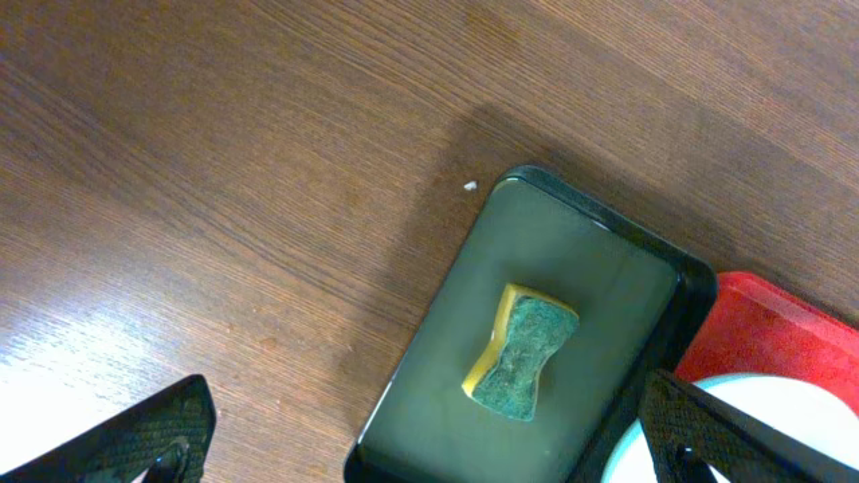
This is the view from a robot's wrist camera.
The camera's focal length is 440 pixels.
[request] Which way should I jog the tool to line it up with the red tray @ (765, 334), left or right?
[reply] right
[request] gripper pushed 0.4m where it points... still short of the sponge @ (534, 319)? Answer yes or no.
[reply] no
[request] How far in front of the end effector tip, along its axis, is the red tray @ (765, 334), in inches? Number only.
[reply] 8.9
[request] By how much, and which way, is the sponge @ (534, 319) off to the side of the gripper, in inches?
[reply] 3.0 right
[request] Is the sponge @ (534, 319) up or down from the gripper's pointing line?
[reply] down
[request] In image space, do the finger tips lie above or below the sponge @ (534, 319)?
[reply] below
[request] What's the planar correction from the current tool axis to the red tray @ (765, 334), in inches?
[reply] 11.2 right, 6.3 down
